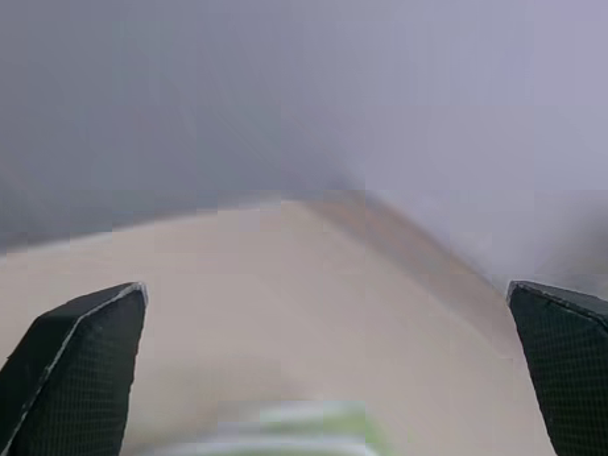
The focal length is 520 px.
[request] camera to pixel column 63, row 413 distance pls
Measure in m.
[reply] 0.064 m
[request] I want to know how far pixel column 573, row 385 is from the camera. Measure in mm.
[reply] 82 mm
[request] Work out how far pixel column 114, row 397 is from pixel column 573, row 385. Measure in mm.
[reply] 73 mm
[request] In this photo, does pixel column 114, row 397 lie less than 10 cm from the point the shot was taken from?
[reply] Yes
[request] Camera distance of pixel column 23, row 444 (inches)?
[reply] 2.2 in
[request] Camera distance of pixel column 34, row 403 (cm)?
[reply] 5.9 cm
